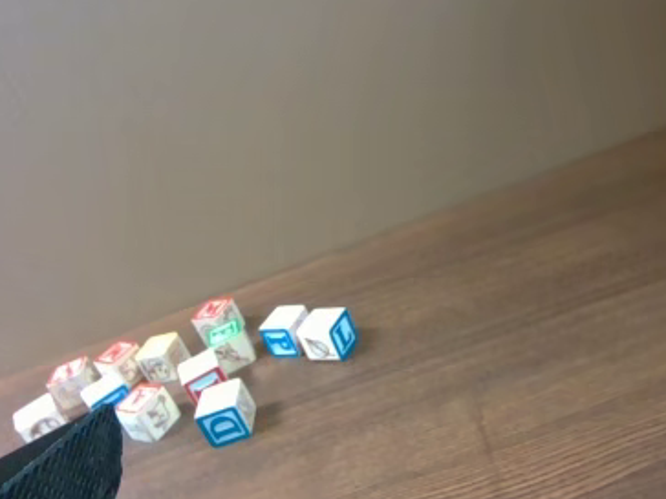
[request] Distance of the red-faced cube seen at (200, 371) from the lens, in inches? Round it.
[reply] Maybe 18 in.
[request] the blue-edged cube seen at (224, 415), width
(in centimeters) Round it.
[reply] Close to 4 cm.
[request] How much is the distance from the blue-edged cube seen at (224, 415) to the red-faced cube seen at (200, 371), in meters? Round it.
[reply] Roughly 0.06 m.
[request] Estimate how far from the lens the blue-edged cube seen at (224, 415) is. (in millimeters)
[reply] Roughly 401 mm from the viewpoint.
